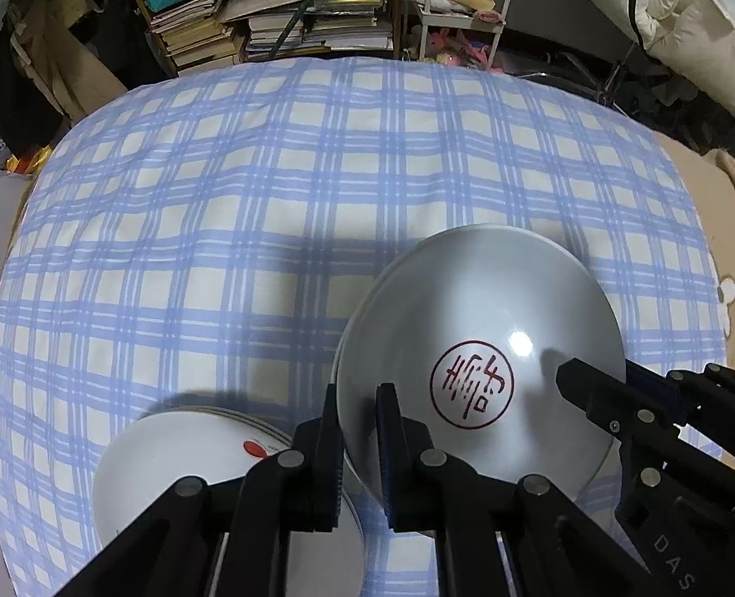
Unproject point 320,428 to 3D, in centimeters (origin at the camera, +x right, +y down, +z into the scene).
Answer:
(-1.4, 3.7, 9.1)

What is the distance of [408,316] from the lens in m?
0.130

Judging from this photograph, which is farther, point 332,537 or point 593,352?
point 332,537

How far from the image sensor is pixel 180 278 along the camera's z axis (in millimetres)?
215

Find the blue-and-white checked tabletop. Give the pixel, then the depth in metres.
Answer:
(269, 184), 0.236 metres

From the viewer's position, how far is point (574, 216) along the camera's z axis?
234 mm

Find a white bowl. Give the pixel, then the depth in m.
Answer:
(480, 346), 0.144 m

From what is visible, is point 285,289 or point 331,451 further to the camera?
point 285,289

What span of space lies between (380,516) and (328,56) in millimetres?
1068

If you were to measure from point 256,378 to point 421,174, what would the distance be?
7.45 inches

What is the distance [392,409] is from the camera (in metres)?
0.100

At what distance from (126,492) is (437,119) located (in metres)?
0.392

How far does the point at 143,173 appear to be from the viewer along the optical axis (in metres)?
0.251

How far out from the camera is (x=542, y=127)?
266mm

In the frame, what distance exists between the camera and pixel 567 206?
0.778 ft

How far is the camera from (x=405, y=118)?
10.34 inches

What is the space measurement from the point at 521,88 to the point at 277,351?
361 mm

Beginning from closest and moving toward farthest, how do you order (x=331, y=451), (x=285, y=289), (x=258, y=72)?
(x=331, y=451) → (x=285, y=289) → (x=258, y=72)

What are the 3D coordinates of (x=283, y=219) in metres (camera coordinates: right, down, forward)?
(-0.060, -0.057, 0.229)
